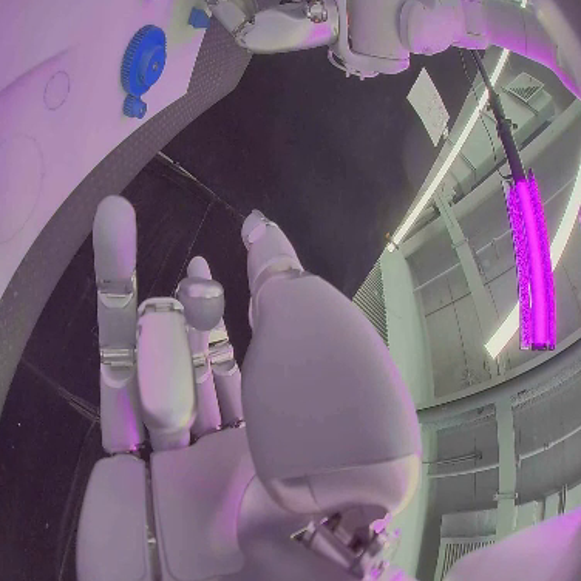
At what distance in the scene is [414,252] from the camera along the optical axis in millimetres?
2955

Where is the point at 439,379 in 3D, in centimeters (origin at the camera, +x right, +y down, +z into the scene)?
(201.0, 89.7, 231.0)

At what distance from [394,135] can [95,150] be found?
1123 mm

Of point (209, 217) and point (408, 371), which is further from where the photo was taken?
point (408, 371)

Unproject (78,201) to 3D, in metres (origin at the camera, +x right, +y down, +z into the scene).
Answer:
(-0.211, -0.078, 0.132)

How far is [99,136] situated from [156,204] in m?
0.73

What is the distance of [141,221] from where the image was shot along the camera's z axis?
0.66 meters

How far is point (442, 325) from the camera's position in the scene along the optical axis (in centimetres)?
248.5

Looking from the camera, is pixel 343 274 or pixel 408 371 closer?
pixel 343 274

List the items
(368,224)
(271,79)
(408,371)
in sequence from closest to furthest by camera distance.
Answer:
(271,79), (368,224), (408,371)

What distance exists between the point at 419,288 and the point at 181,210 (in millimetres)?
3078

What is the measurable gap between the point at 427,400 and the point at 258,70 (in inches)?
113.76

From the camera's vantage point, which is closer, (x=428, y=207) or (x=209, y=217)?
(x=209, y=217)

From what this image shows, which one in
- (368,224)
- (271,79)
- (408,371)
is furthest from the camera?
(408,371)

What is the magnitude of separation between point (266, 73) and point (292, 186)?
1.387ft

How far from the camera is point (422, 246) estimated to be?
2853mm

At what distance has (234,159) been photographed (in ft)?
2.72

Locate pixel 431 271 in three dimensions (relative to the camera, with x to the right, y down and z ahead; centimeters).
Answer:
(207.5, -24.0, 269.8)

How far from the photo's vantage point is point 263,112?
760mm

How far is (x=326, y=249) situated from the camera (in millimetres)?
1063

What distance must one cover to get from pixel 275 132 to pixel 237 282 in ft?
1.83

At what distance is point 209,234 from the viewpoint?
0.87 metres

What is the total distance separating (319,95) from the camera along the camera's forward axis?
75.6 cm
